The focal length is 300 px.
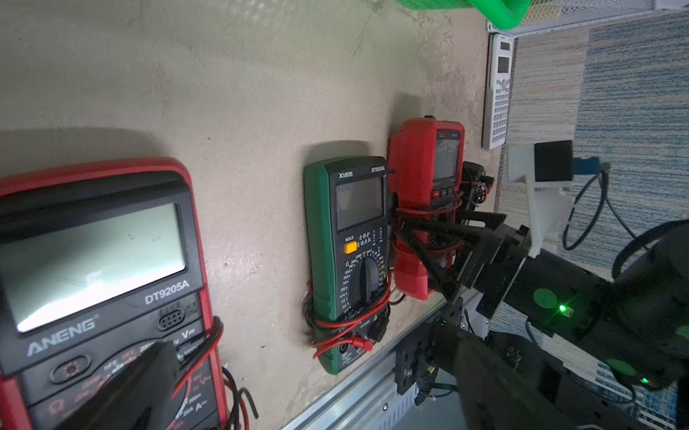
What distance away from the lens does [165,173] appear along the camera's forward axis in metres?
0.131

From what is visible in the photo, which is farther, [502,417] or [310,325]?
[310,325]

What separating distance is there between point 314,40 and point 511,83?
0.560 m

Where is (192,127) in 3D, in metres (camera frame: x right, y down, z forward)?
(-0.088, -0.048, 0.160)

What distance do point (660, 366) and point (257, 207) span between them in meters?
0.281

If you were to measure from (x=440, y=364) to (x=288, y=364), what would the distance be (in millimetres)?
287

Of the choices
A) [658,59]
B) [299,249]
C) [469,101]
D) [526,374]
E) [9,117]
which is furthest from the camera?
[658,59]

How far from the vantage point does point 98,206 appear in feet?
0.364

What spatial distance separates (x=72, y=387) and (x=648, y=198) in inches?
29.06

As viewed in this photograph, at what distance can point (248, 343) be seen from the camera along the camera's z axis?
0.223 m

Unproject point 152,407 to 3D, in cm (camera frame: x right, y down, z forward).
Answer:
(-5.4, 5.0, 8.3)

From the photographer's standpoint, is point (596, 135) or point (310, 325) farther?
point (596, 135)

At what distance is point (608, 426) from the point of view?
373mm

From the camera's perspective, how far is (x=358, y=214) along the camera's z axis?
0.248 meters

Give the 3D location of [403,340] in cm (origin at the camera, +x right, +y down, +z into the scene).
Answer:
(7.6, 15.4, 41.7)

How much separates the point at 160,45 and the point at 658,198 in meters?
0.711

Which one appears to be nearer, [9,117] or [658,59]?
[9,117]

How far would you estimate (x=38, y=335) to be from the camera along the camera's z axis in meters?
0.105

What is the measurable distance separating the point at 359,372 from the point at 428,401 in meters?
0.237

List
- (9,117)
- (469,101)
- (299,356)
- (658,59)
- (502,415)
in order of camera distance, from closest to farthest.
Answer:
(502,415), (9,117), (299,356), (469,101), (658,59)

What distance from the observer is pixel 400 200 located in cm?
30.4

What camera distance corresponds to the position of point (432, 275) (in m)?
0.289

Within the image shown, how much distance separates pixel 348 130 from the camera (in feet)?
0.852
